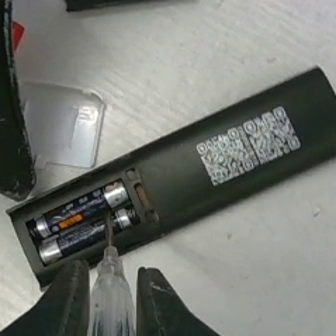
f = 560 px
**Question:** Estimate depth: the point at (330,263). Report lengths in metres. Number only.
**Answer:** 0.244

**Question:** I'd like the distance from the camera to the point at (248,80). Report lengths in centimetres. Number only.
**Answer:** 25.6

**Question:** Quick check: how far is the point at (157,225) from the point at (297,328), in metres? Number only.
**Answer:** 0.076

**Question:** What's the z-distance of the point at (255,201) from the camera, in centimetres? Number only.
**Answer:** 24.8

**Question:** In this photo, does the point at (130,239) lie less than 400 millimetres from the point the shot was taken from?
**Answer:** yes

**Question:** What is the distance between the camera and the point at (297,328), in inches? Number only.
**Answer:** 9.5

